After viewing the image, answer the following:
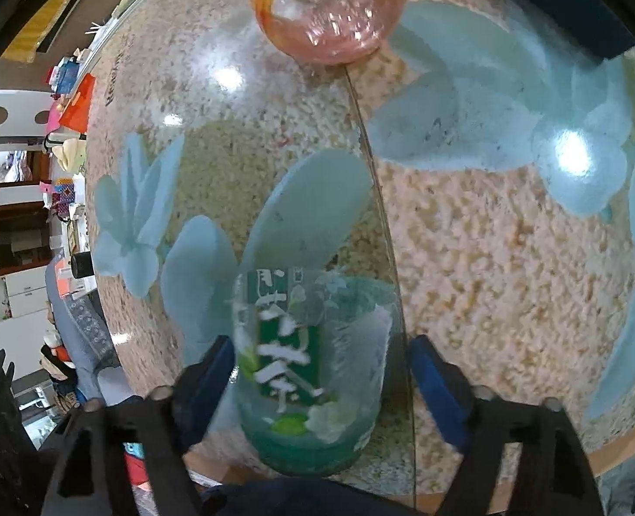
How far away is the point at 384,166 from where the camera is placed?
4.25 inches

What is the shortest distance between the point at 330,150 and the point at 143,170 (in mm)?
150

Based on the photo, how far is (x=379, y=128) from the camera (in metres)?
0.11

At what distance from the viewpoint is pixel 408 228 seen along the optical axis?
0.11 m

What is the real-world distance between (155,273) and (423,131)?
0.635 ft

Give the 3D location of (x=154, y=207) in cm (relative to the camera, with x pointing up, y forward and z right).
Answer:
(3.8, 16.5, -11.7)

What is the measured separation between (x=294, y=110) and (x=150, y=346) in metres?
0.22

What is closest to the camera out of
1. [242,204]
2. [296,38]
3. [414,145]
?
[296,38]

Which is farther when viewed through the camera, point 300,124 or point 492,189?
point 300,124

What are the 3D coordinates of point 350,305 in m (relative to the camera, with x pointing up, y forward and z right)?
(-0.019, 0.108, 0.013)

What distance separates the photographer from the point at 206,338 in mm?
162

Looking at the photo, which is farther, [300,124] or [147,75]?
[147,75]

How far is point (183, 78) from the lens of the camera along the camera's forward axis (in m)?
0.14

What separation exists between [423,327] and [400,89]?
4.28 inches

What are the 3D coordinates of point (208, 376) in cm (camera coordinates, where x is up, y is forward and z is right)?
(-4.2, 8.4, -3.9)

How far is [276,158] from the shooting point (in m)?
0.12

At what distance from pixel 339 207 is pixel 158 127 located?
15.3cm

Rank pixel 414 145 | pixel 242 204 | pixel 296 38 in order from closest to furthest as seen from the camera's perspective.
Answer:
1. pixel 296 38
2. pixel 414 145
3. pixel 242 204

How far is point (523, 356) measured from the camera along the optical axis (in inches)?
3.68

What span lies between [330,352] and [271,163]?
0.305 ft

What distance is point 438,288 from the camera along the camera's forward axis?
10.7 centimetres

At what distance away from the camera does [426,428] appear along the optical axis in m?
0.12
